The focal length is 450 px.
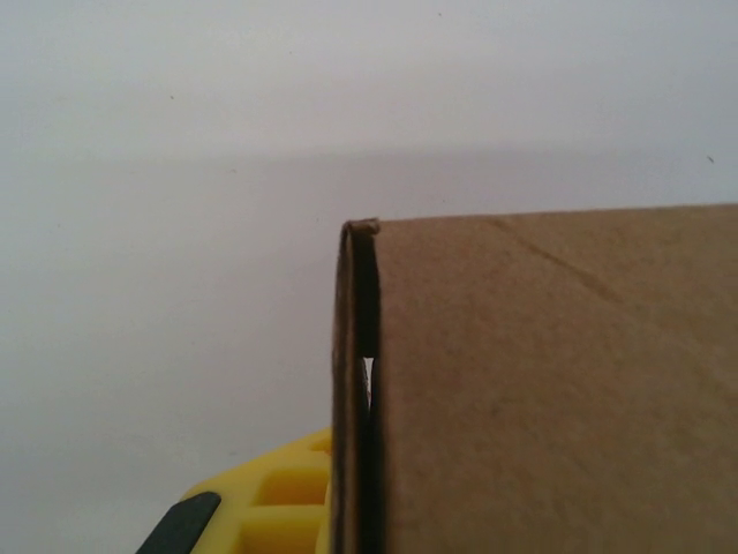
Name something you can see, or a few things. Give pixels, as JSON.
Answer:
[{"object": "upright cardboard wall", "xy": [353, 391]}]

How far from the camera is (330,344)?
200 mm

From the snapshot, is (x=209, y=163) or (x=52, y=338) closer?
(x=52, y=338)

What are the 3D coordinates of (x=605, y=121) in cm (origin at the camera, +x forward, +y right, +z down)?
(29.5, 15.9, -10.2)

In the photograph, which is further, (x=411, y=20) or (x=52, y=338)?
(x=411, y=20)

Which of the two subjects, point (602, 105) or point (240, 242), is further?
point (602, 105)

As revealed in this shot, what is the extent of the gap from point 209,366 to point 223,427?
2.6 centimetres

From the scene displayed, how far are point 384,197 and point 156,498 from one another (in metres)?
0.168

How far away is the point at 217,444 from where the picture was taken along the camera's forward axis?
0.581 ft

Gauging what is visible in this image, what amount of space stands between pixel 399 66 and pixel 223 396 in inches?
8.74

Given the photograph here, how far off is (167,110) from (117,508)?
19.1 centimetres

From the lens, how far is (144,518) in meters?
0.163

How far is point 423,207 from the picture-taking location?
241 millimetres

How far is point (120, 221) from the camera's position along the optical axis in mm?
210

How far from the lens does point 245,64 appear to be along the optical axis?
0.264m

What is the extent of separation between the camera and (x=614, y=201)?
0.266m

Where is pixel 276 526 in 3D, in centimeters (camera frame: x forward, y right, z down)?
(6.0, -1.2, 3.3)

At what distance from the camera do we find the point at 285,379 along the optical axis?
192mm
